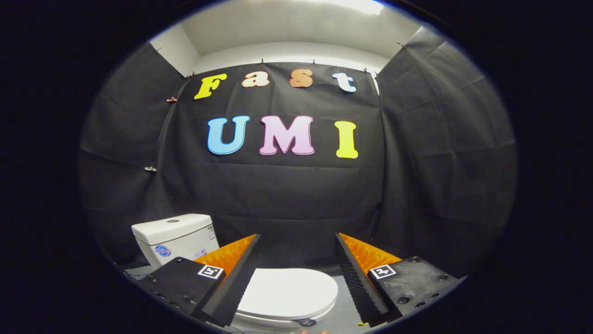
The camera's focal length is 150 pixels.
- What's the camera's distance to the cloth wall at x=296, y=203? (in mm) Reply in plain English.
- From the viewpoint of this photo, the cloth wall at x=296, y=203 is 911 millimeters away.
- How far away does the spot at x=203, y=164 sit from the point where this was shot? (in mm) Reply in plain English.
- The spot at x=203, y=164 has a depth from the camera of 898 millimeters.
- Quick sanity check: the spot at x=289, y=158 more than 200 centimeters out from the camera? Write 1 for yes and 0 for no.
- 0
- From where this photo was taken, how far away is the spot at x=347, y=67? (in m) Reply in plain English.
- The spot at x=347, y=67 lies at roughly 1.097 meters from the camera.
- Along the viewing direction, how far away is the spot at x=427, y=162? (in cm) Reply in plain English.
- The spot at x=427, y=162 has a depth from the camera of 61.9 centimeters.
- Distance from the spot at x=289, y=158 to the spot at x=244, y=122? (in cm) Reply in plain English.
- The real-world distance between the spot at x=244, y=122 and the spot at x=289, y=158 is approximately 44.6 centimeters.
